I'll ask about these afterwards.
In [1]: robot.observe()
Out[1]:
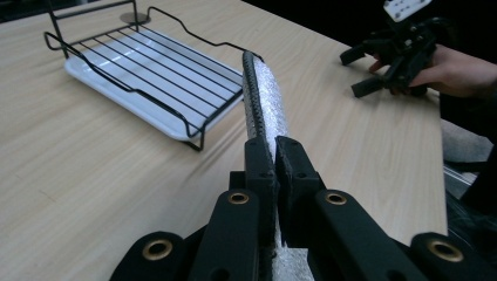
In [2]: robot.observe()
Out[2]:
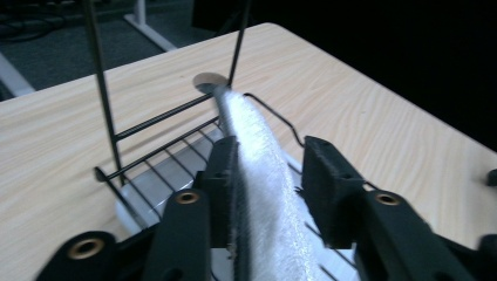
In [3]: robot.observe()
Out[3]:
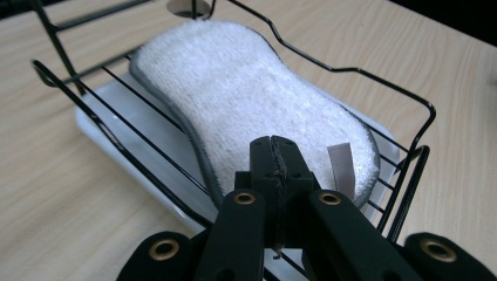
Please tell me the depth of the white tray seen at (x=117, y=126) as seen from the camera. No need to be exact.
0.17 m.
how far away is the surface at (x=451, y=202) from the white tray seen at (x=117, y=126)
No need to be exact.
0.25 m.
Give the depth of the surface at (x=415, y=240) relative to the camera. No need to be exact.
0.06 m.
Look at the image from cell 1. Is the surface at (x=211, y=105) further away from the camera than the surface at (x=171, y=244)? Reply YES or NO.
YES.
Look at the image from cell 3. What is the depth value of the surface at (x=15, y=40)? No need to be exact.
0.22 m.
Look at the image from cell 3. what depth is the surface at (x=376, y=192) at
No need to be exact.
0.18 m.
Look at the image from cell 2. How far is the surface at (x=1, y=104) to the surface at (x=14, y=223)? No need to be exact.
0.12 m.
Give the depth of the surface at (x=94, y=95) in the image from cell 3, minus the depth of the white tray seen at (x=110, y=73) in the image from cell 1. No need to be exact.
-0.14 m.
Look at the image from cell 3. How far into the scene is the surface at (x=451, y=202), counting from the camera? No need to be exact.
0.19 m.
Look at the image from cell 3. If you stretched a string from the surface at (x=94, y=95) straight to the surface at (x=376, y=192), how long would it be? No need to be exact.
0.20 m.
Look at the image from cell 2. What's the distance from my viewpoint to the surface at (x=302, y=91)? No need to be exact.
0.36 m.
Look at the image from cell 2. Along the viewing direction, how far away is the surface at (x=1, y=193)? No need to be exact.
0.18 m.
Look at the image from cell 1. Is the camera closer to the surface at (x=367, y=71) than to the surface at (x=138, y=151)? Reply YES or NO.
NO.
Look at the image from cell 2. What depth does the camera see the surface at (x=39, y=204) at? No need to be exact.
0.18 m.
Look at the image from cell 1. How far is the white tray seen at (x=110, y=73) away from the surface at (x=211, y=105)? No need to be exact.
0.13 m.
